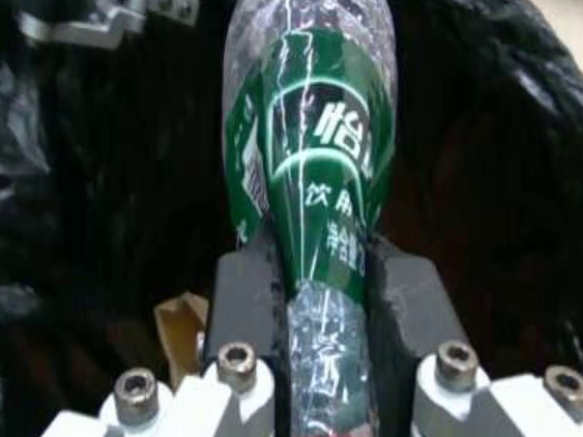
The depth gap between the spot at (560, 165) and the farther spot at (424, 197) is 0.057 m.
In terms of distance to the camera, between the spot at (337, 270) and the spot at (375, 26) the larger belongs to the spot at (375, 26).
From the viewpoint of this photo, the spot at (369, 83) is 0.130 m away.
